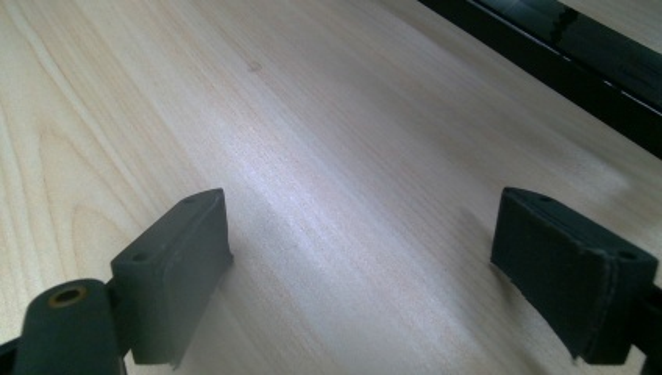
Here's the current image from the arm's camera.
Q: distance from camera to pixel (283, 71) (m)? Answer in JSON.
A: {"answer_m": 0.141}
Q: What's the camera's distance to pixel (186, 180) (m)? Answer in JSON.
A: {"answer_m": 0.117}
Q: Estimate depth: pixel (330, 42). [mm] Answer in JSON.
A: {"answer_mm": 149}
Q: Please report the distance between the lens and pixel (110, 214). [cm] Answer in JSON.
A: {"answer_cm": 11.1}
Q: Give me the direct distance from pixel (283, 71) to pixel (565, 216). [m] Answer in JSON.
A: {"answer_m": 0.113}
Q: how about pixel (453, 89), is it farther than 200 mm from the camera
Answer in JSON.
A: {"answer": false}
